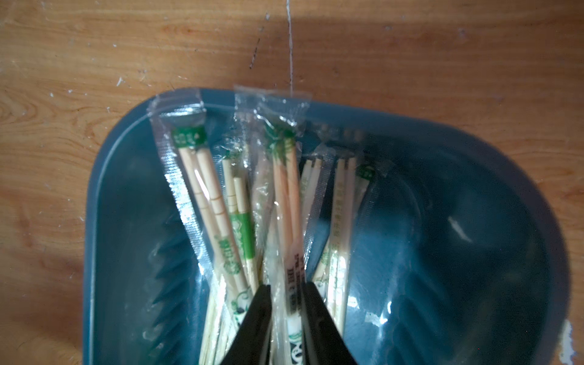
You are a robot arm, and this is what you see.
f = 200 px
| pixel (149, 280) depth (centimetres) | 11.8 |
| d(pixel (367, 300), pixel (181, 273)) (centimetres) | 12.7 |
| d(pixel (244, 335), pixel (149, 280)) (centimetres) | 8.5 |
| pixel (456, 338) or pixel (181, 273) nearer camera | pixel (456, 338) |
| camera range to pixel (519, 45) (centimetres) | 10.6 |
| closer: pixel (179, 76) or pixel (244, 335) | pixel (244, 335) |
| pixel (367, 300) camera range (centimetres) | 13.3 |
